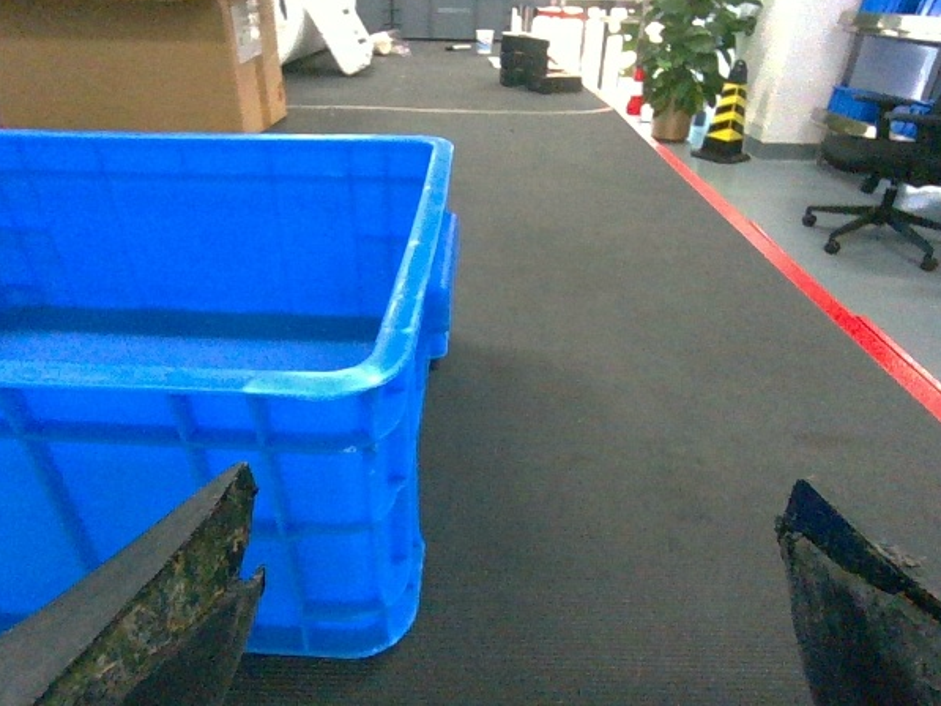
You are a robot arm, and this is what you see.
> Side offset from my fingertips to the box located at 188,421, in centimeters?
10.2 left
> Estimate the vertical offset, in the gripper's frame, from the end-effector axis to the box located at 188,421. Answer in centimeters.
6.4 down
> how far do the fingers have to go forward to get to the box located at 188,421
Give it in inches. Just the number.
3.9
